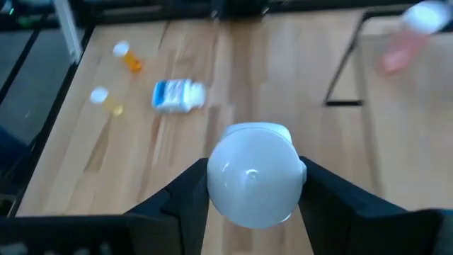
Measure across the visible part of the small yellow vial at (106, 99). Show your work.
True span ≈ 6.4 cm
Edge pixels: (92, 91), (122, 109)
Span in pixels = √((122 - 92)² + (109 - 91)²) = 35 px
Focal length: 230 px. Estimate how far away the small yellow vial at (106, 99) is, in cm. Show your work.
Distance = focal length × true span / span in pixels = 230 × 6.4 / 35 = 42.1 cm
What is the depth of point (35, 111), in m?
0.467
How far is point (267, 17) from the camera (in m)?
0.481
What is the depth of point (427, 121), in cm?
35.1
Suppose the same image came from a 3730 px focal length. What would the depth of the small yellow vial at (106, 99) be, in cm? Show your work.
Distance = focal length × true span / span in pixels = 3730 × 6.4 / 35 = 682.1 cm
